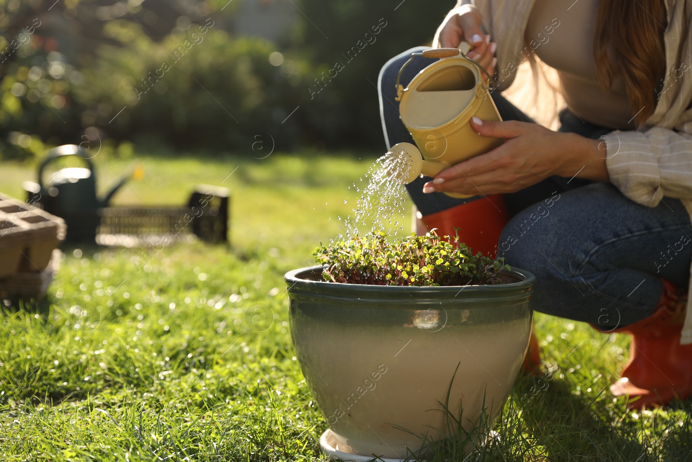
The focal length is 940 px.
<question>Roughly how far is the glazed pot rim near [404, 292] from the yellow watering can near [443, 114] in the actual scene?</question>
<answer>28 cm</answer>
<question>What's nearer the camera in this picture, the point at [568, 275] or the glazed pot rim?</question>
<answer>The glazed pot rim</answer>
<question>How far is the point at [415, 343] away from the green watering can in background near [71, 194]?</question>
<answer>186 cm</answer>
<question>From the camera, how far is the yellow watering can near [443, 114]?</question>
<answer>129 cm</answer>
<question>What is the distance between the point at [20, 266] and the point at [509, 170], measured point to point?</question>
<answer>106 cm</answer>
